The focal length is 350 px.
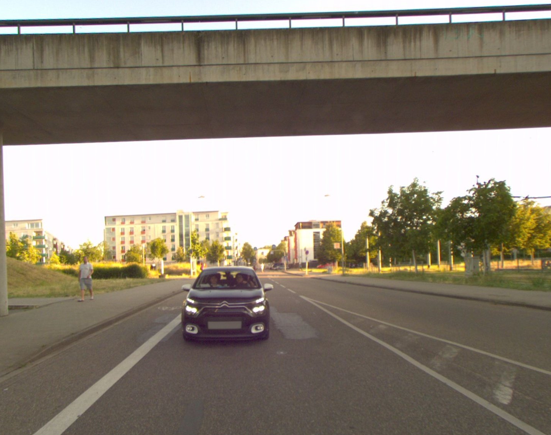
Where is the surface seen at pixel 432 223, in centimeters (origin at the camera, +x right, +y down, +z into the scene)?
(1177, 61, 2757)

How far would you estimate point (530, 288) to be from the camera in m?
16.5

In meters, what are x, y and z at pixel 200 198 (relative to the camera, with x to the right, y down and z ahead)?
(-8.11, -1.88, 37.07)

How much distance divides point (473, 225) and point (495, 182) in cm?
257

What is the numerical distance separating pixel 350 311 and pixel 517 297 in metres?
7.45

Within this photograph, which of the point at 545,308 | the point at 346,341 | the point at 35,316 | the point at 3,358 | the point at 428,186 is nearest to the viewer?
the point at 3,358

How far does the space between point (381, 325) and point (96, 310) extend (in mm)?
8919

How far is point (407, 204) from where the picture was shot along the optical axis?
27.6 metres

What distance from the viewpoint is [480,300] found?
1339 centimetres

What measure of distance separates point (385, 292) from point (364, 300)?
4018 mm

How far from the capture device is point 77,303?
40.0 feet

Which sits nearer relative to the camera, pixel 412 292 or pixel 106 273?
pixel 412 292

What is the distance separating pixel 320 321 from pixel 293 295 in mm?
7126

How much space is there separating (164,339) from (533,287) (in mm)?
17205

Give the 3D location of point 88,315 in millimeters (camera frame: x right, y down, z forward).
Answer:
(-5660, 2959, 9797)

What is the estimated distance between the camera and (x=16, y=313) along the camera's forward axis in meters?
10.3

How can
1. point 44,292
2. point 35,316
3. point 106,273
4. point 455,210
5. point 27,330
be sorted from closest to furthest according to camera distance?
1. point 27,330
2. point 35,316
3. point 44,292
4. point 455,210
5. point 106,273

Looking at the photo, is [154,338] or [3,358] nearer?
[3,358]

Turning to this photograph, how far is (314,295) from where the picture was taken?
1670 centimetres

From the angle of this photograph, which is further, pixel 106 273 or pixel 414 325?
pixel 106 273

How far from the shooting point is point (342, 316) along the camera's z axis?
10109 millimetres

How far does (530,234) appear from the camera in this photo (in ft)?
150

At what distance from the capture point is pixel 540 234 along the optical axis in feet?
156
